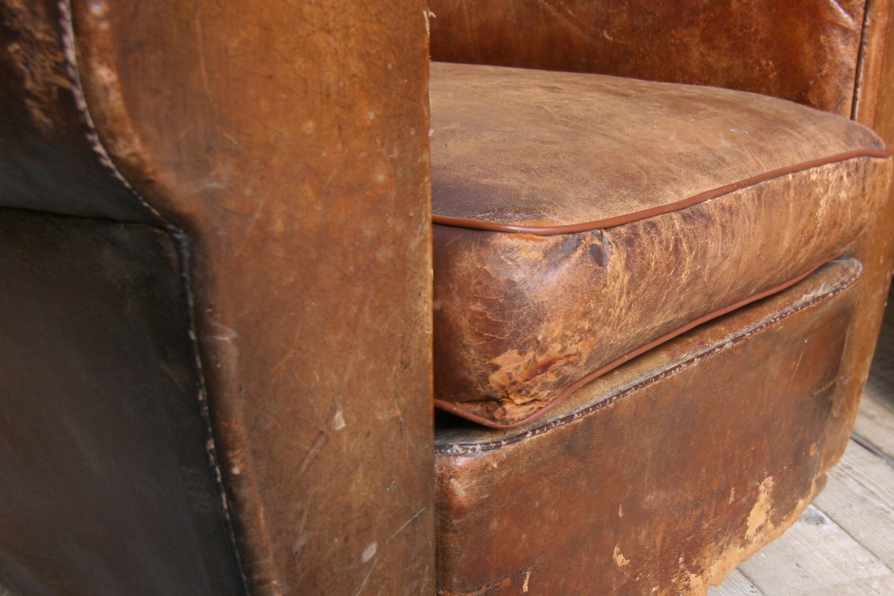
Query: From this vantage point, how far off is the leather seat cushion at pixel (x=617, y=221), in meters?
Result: Roughly 0.886 meters.
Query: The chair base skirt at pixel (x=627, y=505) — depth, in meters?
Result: 1.064 meters.
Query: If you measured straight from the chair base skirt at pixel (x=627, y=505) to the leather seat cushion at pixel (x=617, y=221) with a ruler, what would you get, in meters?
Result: Best guess: 0.285 meters.
